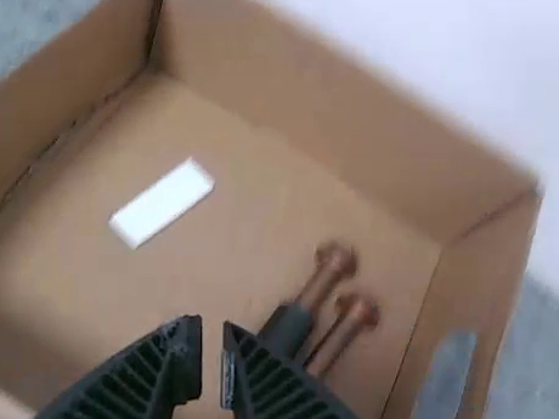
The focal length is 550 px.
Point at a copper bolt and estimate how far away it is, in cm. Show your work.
Position in the image: (336, 256)
Endpoints: (313, 314), (342, 244)
Apparent size = √((342 − 313)² + (314 − 244)²) = 76 px
Physical size ≈ 3.5 cm
Depth = focal length × physical size ÷ apparent size = 550 × 3.5 ÷ 76 = 25.3 cm
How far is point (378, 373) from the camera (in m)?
0.245
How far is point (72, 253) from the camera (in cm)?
22.5
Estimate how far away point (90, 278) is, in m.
0.223
